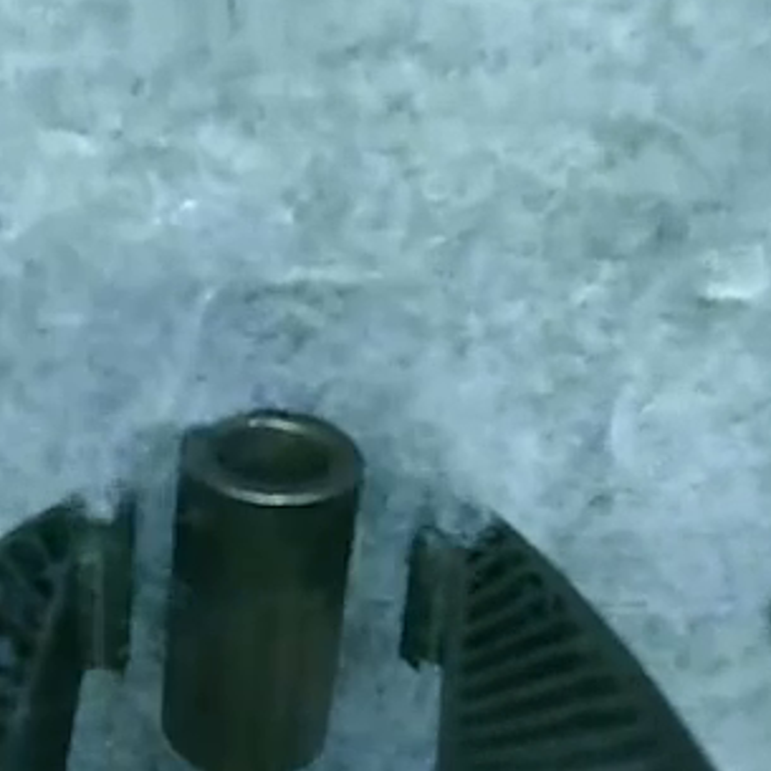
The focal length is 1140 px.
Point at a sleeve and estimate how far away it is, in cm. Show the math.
Location: (256, 559)
Edge pixels: (171, 588), (345, 603)
Span in pixels = sqrt((345 - 171)**2 + (603 - 588)**2) = 175 px
Actual span ~ 1.8 cm
Distance = focal length * actual span / span in pixels = 1140 * 1.8 / 175 = 11.7 cm
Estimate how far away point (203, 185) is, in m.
0.109
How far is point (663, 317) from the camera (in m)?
0.112
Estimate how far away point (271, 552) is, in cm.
10.8
